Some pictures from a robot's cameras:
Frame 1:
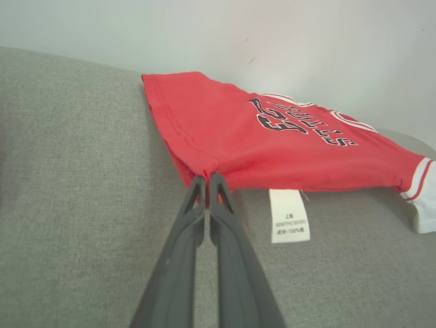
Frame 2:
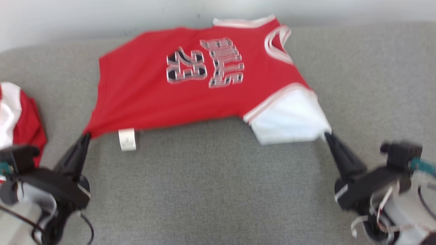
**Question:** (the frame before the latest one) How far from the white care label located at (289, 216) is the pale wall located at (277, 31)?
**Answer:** Estimated: 43.5 cm.

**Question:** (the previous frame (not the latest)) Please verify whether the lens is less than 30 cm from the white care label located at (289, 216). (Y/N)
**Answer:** Y

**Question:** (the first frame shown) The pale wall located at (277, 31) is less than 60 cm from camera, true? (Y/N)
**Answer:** Y

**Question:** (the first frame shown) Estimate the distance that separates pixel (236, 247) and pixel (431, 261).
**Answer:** Best guess: 30.1 cm.

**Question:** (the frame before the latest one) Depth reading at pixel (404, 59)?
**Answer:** The depth is 58.0 cm.

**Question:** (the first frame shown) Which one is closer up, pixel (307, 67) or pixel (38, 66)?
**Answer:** Pixel (38, 66) is closer.

